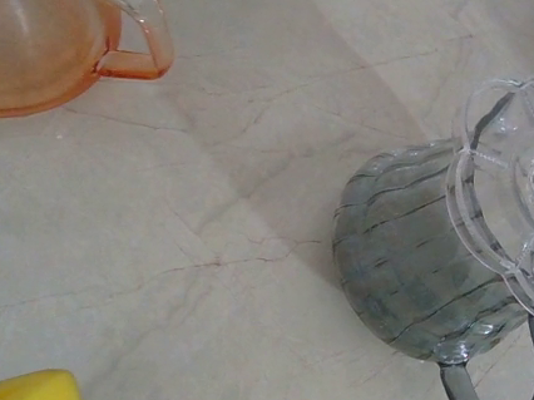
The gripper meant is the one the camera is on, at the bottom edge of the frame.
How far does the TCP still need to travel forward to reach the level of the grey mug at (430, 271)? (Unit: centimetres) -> 9 cm
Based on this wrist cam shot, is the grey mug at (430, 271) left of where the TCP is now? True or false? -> false
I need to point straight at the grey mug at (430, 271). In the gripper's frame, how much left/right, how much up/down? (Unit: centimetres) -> 4 cm to the right, 3 cm down
